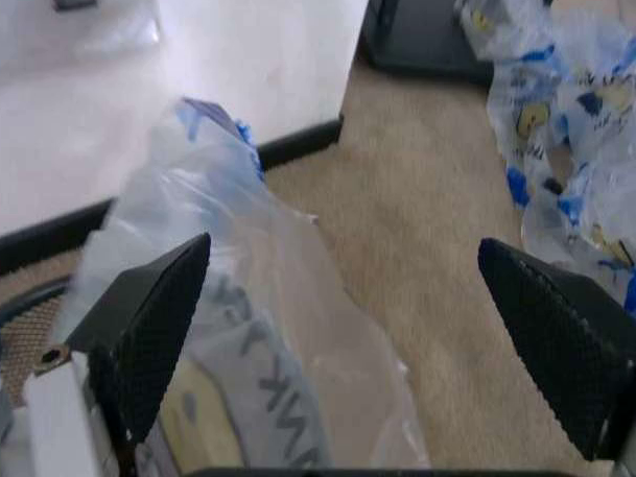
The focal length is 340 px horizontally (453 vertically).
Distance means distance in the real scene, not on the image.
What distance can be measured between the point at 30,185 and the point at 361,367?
18.61 inches

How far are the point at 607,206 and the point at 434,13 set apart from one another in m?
0.67

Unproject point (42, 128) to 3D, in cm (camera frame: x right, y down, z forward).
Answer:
(-31.4, -9.4, 38.5)

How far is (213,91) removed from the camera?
0.49 meters

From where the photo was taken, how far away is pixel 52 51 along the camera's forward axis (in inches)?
13.20

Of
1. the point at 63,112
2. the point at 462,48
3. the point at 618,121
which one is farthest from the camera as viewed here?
the point at 462,48

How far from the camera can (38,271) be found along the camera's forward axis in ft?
1.51

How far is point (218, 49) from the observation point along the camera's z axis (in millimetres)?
462

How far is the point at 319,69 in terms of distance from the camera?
0.60 meters

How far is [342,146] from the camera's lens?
0.75m

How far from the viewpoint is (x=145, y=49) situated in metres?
0.40

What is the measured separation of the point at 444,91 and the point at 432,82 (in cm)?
3.7

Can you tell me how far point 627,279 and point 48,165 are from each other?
860 millimetres

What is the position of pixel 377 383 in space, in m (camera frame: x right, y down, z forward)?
(0.089, 0.162, 0.502)

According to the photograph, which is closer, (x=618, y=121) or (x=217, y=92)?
(x=217, y=92)

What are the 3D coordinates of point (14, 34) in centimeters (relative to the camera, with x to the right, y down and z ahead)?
(-27.8, -14.0, 31.0)

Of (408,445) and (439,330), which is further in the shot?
(439,330)

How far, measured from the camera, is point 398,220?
680 mm

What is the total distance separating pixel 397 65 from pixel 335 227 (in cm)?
43.9

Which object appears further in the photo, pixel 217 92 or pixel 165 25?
pixel 217 92

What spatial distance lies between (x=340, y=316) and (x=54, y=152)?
16.44 inches

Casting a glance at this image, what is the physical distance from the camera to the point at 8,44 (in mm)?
312

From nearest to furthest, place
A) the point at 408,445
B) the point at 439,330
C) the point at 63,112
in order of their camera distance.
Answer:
1. the point at 63,112
2. the point at 408,445
3. the point at 439,330
